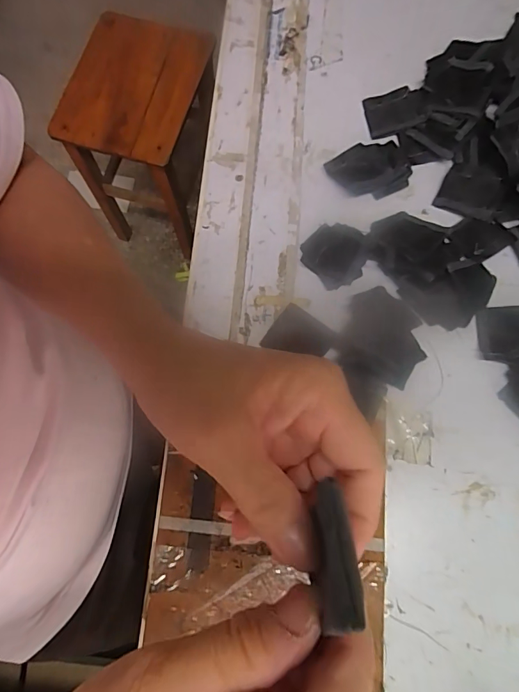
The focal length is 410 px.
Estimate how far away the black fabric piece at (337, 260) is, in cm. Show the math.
Edge pixels: (300, 256), (367, 256)
True size ≈ 6.2 cm
Size in the image = 367 - 300 = 67 px
Depth = focal length × true size / size in the image = 410 × 6.2 / 67 = 37.9 cm
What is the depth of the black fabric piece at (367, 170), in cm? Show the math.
Edge pixels: (324, 169), (411, 169)
True size ≈ 8.6 cm
Size in the image = 411 - 324 = 87 px
Depth = focal length × true size / size in the image = 410 × 8.6 / 87 = 40.5 cm
